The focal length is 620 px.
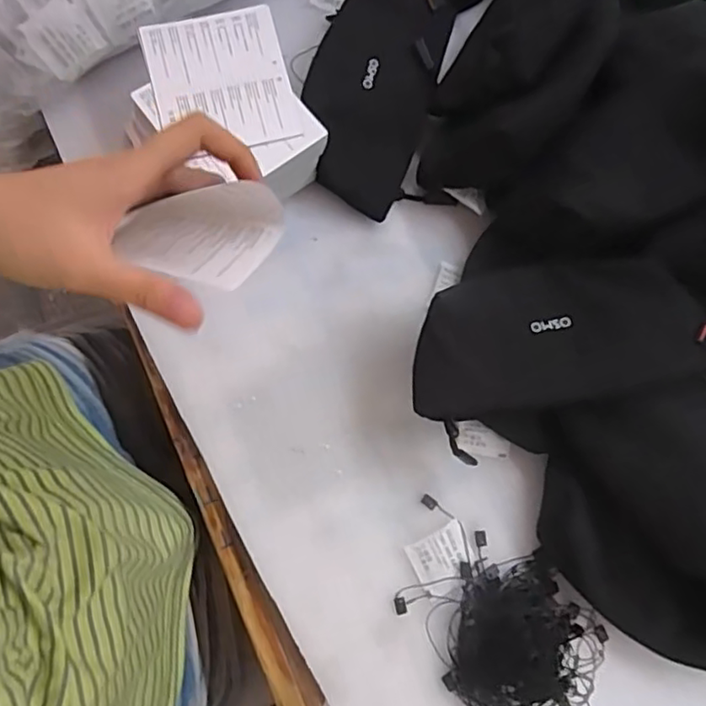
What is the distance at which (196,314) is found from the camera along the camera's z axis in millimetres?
264

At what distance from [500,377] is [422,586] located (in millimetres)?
152

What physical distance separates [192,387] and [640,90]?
0.373m

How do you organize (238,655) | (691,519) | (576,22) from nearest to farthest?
(691,519), (576,22), (238,655)

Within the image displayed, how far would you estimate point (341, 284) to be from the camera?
468 millimetres

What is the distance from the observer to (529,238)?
437mm

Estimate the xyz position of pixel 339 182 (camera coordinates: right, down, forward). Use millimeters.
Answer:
(-10, -130, 469)

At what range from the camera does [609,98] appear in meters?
0.437

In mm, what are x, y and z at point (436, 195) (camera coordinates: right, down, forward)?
(64, -123, 482)

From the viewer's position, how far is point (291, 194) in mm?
458

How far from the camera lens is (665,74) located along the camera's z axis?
431mm

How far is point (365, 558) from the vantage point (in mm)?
429

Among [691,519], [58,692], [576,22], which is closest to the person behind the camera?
[58,692]

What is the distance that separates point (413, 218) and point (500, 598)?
0.918 feet

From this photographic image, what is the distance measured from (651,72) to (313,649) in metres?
0.453

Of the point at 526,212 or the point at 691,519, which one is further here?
the point at 526,212

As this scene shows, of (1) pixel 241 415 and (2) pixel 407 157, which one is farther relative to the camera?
(2) pixel 407 157

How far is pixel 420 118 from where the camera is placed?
0.485m

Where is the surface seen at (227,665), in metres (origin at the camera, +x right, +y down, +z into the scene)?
(-0.098, 0.241, 0.489)

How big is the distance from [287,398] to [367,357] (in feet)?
0.217

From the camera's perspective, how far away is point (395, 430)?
0.445 metres

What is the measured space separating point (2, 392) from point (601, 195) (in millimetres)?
419

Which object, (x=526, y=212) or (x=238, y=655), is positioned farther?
(x=238, y=655)
